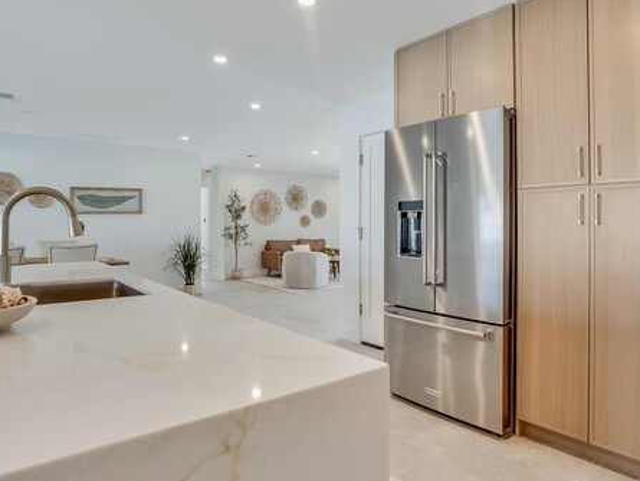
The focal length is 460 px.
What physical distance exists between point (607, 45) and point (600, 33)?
0.24 feet

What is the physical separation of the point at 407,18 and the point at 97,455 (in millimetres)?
2712

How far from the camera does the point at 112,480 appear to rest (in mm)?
582

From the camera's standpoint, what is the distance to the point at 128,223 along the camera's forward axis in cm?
743

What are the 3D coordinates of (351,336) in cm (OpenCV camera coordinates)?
(32, 94, 450)

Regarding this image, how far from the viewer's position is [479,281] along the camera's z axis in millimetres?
2442

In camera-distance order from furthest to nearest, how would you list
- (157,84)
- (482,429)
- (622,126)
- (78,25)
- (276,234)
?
1. (276,234)
2. (157,84)
3. (78,25)
4. (482,429)
5. (622,126)

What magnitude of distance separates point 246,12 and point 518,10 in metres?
1.52

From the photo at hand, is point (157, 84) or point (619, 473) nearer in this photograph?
point (619, 473)

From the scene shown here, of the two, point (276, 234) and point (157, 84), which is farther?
point (276, 234)

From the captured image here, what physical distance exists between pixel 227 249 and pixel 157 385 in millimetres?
9433

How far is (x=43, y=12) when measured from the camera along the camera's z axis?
9.21ft

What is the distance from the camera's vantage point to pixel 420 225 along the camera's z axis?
2.76 metres

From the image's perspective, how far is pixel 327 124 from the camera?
223 inches

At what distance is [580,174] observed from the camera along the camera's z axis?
2.12m

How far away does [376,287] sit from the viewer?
427 cm

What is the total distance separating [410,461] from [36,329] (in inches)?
68.8

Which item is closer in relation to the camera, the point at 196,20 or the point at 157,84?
the point at 196,20

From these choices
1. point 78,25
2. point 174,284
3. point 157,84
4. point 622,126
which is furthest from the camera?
point 174,284

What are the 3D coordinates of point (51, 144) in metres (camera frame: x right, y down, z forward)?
(-3.78, -1.36, 6.79)

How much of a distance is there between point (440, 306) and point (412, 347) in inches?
14.6

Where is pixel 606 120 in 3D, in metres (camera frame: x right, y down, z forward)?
(1.33, -0.56, 2.03)

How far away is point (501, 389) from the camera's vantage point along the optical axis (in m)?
2.37
